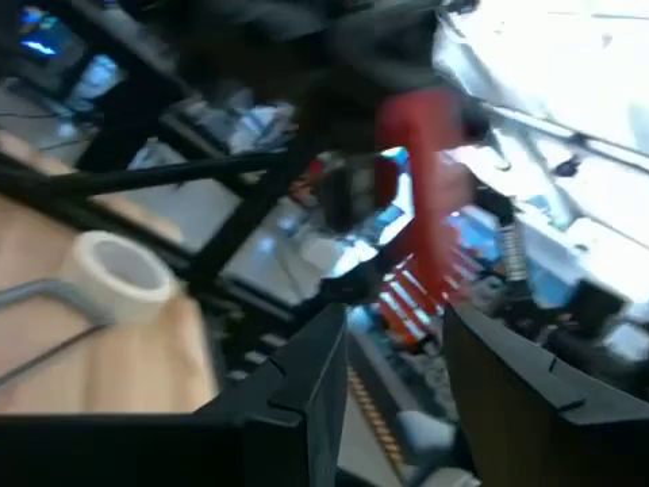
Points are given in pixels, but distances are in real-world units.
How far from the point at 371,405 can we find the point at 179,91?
103.01 inches

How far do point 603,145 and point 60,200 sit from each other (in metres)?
3.803

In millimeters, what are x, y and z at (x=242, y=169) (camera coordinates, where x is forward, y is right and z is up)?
(619, -112, 102)

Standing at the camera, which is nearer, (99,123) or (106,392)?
(106,392)

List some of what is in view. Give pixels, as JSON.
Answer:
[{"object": "red handle", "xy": [426, 203]}]

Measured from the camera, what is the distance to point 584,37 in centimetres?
283.1

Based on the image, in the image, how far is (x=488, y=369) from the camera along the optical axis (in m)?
0.074

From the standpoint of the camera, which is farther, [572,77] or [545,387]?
[572,77]

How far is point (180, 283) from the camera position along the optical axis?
65.0 centimetres

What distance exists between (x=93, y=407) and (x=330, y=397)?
359 mm

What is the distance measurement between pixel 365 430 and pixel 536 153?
9.161ft

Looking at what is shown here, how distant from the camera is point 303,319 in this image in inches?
32.29

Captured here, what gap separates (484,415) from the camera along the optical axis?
0.077 meters

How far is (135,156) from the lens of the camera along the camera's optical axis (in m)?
1.082

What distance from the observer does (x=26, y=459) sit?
3.7cm

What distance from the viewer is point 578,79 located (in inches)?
122.83

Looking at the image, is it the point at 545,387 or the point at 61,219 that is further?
the point at 61,219

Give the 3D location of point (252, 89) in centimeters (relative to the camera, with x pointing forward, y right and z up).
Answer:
(25.3, -4.1, 8.7)
